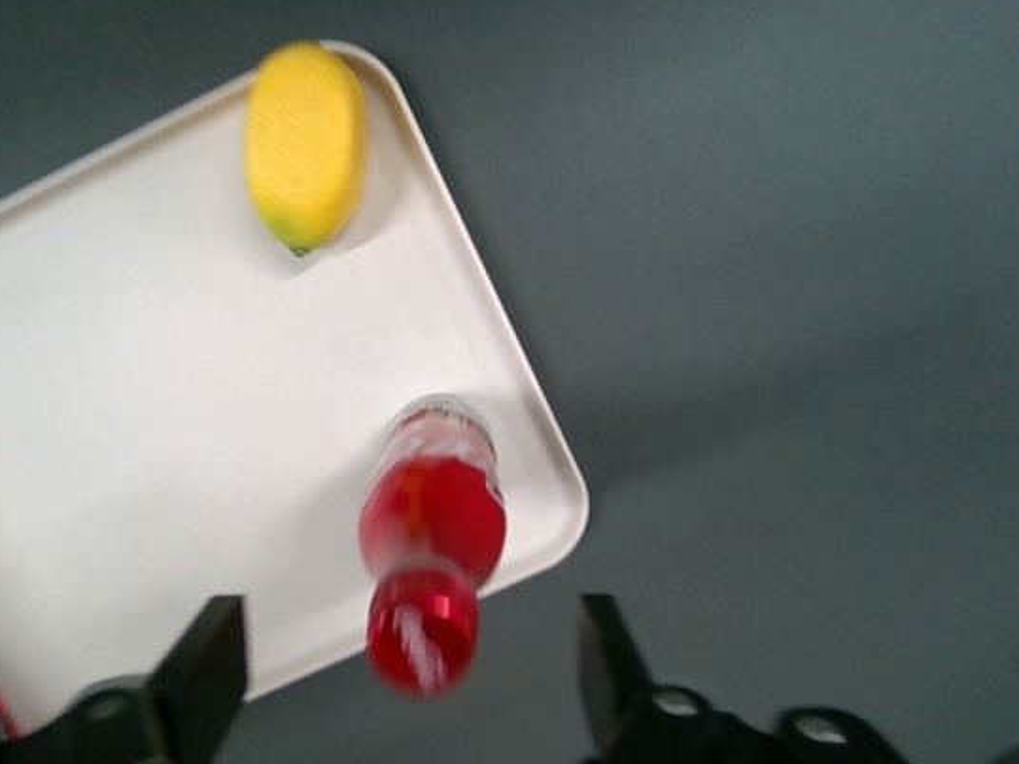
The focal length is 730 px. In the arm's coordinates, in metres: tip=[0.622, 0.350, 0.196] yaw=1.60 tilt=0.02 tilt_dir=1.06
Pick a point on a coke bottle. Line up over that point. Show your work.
Coke bottle: pixel (433, 543)
Spot straight below the gripper: (410, 552)
Error right in the image: about 0.006 m
Error up in the image: about -0.005 m
Image right, in the arm's axes = (cos(yaw), sin(yaw)) = (cos(1.60), sin(1.60)) = (-0.029, 1.000)
Image up, in the arm's axes = (-sin(yaw), cos(yaw)) = (-1.000, -0.029)
Move = error right * image right + error up * image up = 0.006 * (-0.029, 1.000) + (-0.005) * (-1.000, -0.029) = (0.005, 0.006) m
Target = tip + move = (0.622, 0.350) + (0.005, 0.006) = (0.627, 0.356) m
Distance to move = sqrt(0.005^2 + 0.006^2) = 0.008 m
Already lined up (within 0.02 m)? 0.008 < 0.02, so yes
